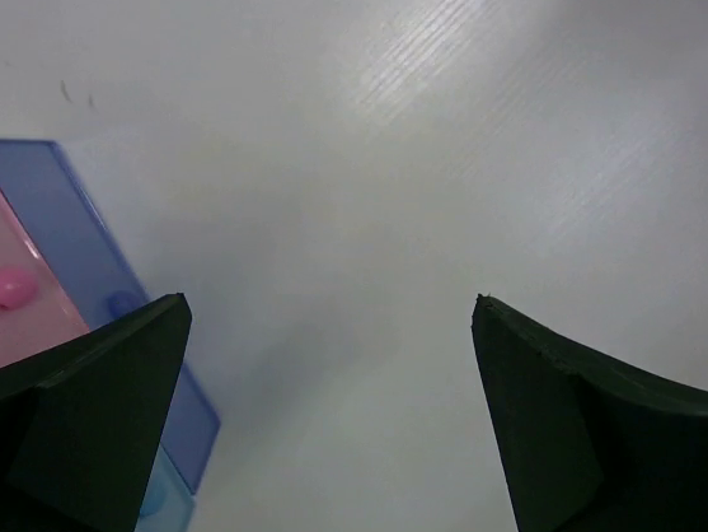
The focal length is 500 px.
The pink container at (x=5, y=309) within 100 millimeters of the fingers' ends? No
